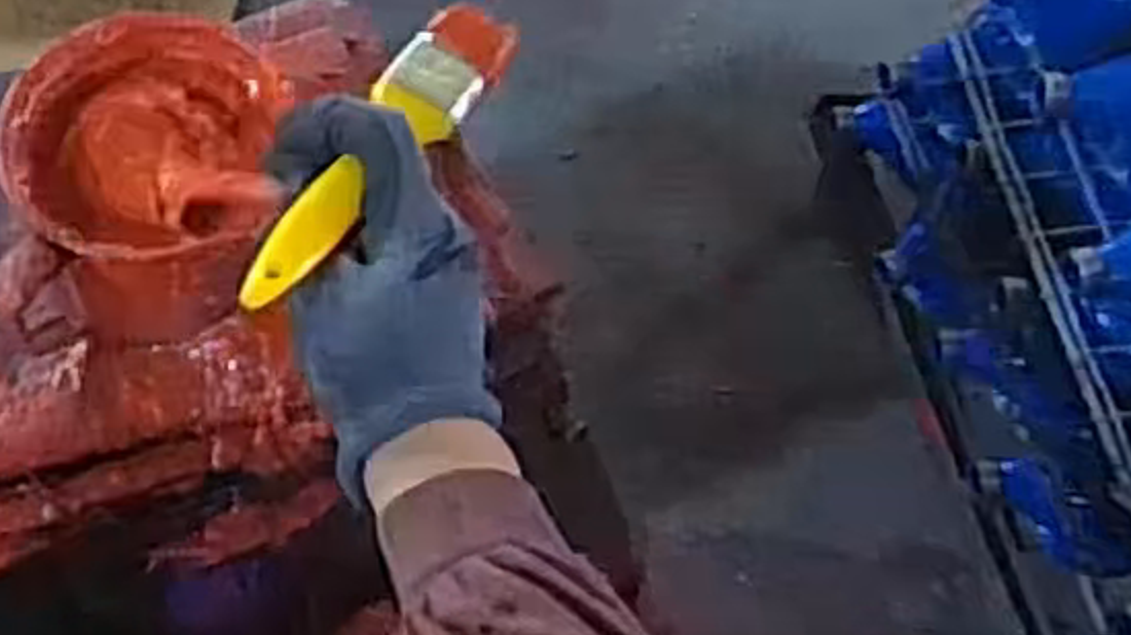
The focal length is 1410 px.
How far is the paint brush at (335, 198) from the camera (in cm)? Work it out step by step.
Opposite edges: (481, 8), (252, 313)
Actual size parallel to the image plane ≈ 14.7 cm
Size in pixels = √((481 - 252)² + (313 - 8)²) = 381 px
Distance = focal length × actual size / size in pixels = 1410 × 14.7 / 381 = 54.4 cm
